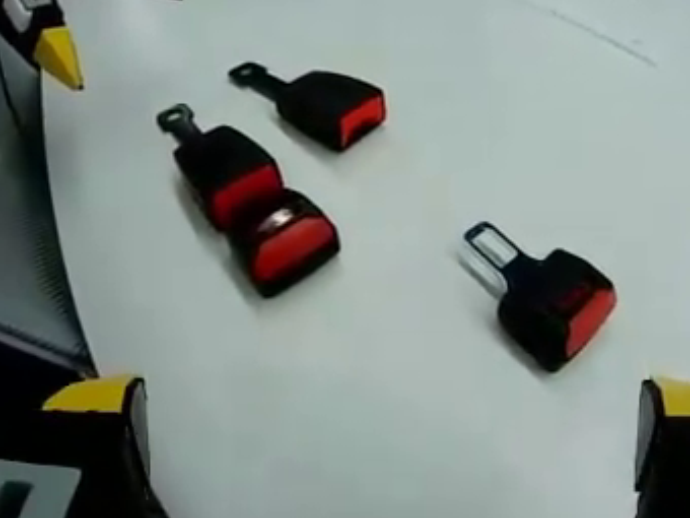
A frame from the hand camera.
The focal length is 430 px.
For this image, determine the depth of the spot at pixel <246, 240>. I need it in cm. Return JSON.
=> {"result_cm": 21.7}
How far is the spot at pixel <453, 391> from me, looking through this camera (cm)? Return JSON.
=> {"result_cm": 19.2}
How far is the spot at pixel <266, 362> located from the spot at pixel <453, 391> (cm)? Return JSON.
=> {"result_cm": 9.0}
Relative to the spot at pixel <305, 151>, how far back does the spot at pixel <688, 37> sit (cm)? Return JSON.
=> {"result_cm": 19.2}
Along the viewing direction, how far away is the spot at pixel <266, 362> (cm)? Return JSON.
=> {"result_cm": 20.4}
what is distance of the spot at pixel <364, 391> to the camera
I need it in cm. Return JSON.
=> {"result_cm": 19.5}
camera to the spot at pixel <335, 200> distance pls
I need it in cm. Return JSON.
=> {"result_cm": 26.8}
